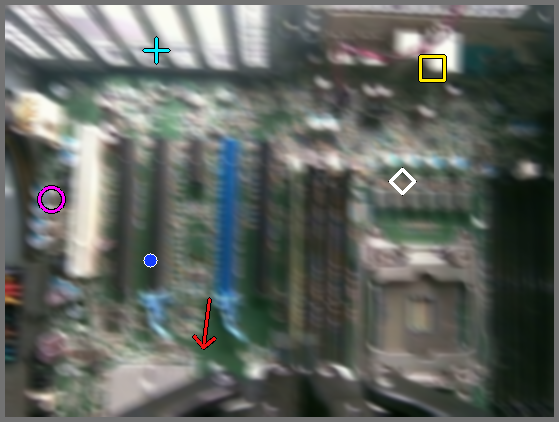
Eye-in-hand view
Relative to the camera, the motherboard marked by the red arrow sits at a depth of 20.1 cm.
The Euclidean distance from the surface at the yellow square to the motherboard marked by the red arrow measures 20.7 cm.
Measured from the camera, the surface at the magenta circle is 20.1 cm away.
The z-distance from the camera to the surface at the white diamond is 21.1 cm.
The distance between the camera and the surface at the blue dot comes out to 19.9 cm.
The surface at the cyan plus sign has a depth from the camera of 18.6 cm.
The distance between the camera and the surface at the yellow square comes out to 18.5 cm.
